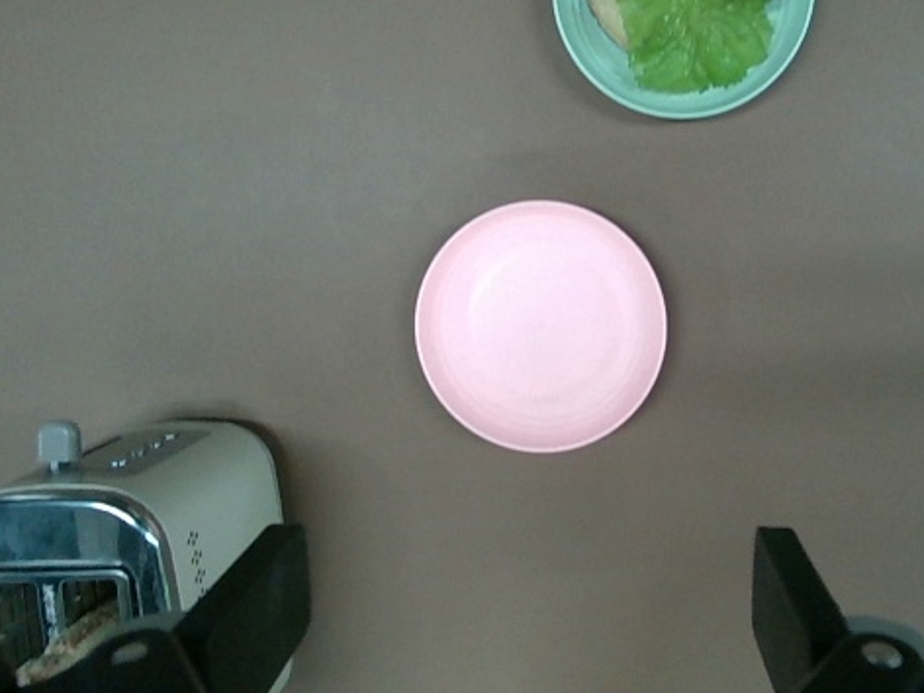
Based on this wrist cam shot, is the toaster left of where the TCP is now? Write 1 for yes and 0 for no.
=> 1
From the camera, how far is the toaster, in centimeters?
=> ~46.6 cm
